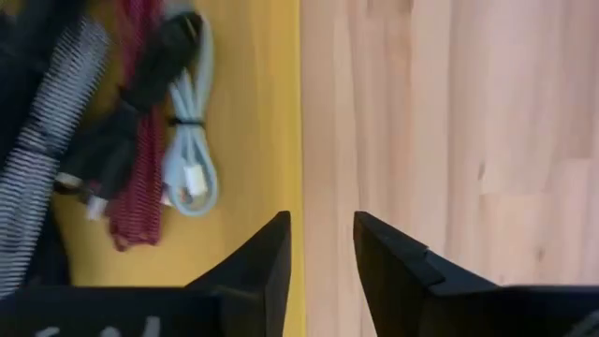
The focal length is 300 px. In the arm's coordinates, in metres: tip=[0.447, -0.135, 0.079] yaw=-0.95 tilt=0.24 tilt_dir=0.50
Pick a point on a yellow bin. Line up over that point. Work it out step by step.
Yellow bin: pixel (253, 117)
Where the gripper would land: (310, 184)
Offset right in the picture ≈ -0.035 m
Offset up in the picture ≈ 0.041 m
Picture right, in the arm's axes = (cos(yaw), sin(yaw)) = (cos(-0.95), sin(-0.95)) = (0.582, -0.813)
Picture up, in the arm's axes = (-sin(yaw), cos(yaw)) = (0.813, 0.582)
Move = offset right · picture right + offset up · picture up = -0.035 · (0.582, -0.813) + 0.041 · (0.813, 0.582) = (0.013, 0.052) m
Target = tip + move = (0.447, -0.135) + (0.013, 0.052) = (0.460, -0.083) m
Distance to move = √(0.013² + 0.052²) = 0.054 m
Already lined up (within 0.02 m)? 0.054 ≥ 0.02, so no
